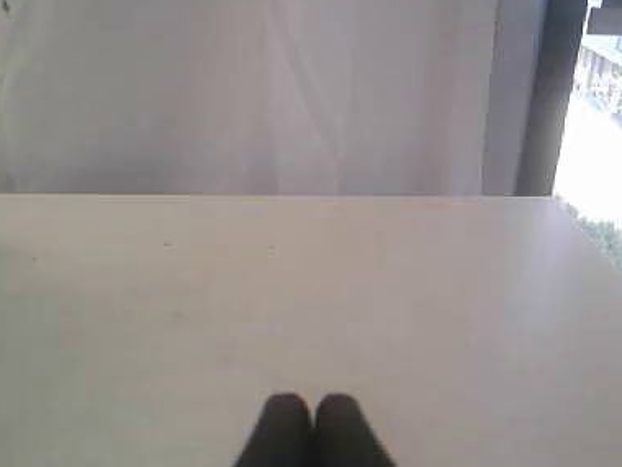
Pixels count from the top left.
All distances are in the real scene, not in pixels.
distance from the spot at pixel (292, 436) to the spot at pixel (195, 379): 383 millimeters.
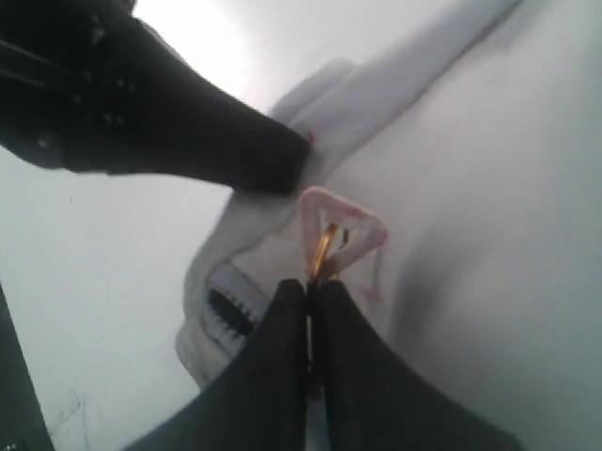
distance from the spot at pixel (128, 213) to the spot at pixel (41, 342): 141 millimeters.
